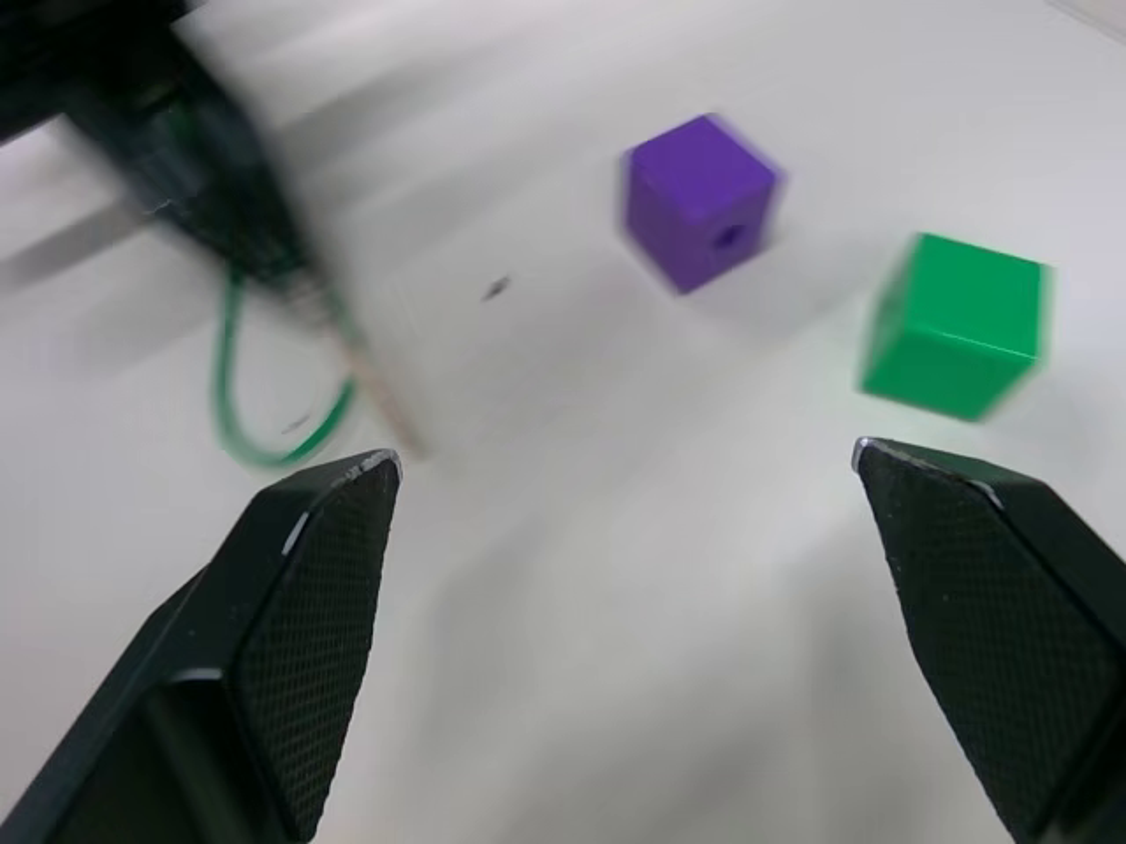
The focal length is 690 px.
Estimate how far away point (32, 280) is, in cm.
19.8
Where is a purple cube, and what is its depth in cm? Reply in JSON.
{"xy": [701, 192], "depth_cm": 16.3}
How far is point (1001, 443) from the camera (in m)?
0.16
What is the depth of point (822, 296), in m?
0.18
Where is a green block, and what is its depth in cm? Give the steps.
Location: (963, 308)
Edges: (938, 409), (982, 248)
Apparent size = sqrt((982 - 938)^2 + (409 - 248)^2) = 167 px
Actual size: about 3.7 cm
Depth = focal length * actual size / apparent size = 690 * 3.7 / 167 = 15.3 cm
